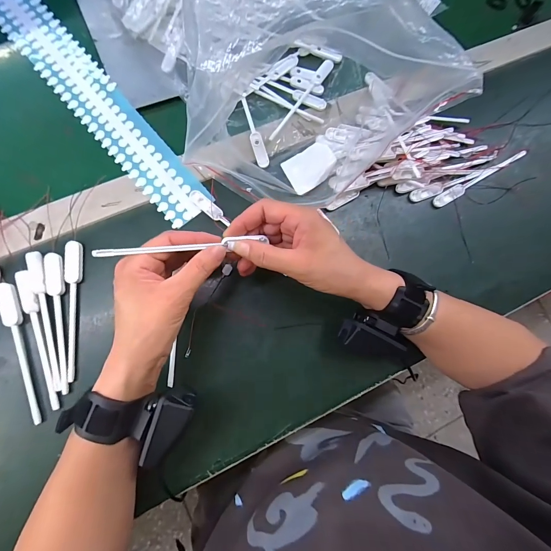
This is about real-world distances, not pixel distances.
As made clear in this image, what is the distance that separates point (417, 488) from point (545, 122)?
0.488 meters

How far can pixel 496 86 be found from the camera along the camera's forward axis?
41.2 centimetres

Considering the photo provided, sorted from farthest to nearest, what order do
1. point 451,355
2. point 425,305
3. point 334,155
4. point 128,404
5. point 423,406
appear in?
point 423,406, point 334,155, point 451,355, point 425,305, point 128,404

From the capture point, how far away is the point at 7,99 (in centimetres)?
34.2

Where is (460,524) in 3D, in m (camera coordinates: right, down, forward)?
(0.134, 0.180, 0.213)

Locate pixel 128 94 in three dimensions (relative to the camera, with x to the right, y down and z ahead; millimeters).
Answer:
(-177, -218, 354)

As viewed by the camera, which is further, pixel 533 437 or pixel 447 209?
pixel 447 209

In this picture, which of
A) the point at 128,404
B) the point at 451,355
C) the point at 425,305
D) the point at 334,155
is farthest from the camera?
the point at 334,155

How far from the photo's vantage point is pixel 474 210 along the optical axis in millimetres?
372

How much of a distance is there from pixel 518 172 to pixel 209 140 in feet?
1.323

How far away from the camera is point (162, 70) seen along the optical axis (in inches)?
14.22

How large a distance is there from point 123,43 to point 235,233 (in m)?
0.300

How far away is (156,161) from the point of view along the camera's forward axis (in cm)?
34.9

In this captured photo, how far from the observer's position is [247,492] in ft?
1.059

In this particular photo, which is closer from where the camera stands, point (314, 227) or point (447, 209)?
point (314, 227)

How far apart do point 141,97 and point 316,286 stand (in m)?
0.314

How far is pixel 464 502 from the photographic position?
0.744ft

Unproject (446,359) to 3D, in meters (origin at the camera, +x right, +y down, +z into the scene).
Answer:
(0.182, 0.090, 0.313)

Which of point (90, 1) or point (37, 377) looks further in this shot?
point (90, 1)

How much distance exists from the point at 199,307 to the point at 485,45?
1.757ft

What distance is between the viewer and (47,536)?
226 mm

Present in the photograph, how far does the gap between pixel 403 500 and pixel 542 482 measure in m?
0.105

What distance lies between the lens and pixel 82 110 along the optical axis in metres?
0.353
